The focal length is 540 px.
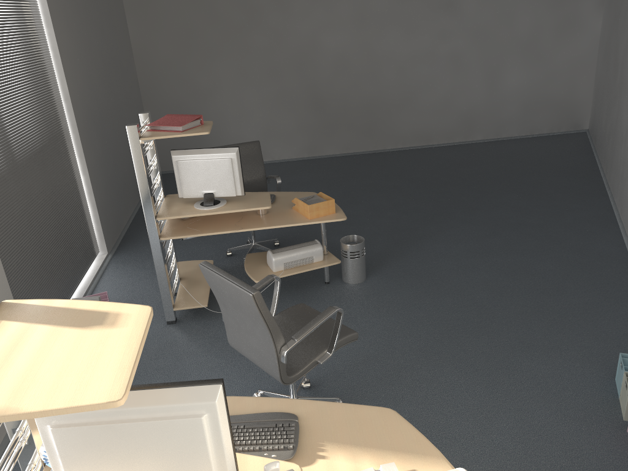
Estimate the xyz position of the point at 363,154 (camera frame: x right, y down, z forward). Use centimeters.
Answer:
(79, -128, 859)

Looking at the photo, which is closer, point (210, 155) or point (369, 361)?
point (369, 361)

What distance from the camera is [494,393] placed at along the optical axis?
10.7ft

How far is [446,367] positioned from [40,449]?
2.51 m

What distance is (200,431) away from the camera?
1459mm

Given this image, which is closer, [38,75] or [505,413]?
[505,413]

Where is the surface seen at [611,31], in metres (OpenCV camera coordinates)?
(3.94, -2.70, 7.20)

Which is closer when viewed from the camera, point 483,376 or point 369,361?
point 483,376

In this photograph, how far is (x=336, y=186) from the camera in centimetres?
717

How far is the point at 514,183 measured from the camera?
22.2 ft

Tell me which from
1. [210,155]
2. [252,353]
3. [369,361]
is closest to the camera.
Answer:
[252,353]

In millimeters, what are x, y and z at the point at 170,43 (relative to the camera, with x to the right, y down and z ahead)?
(-2031, -2727, 7714)

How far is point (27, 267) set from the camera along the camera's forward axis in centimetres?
387

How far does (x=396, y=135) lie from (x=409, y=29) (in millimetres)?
1581

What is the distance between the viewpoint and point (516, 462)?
278cm

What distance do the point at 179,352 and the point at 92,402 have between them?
282 cm

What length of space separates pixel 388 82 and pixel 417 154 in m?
1.18

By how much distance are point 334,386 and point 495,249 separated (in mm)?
2407

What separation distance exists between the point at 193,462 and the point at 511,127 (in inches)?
331

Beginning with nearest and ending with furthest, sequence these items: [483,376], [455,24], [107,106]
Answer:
[483,376]
[107,106]
[455,24]

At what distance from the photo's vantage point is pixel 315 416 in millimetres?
2143

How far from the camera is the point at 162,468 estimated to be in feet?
4.94

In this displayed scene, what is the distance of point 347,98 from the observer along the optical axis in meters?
8.29
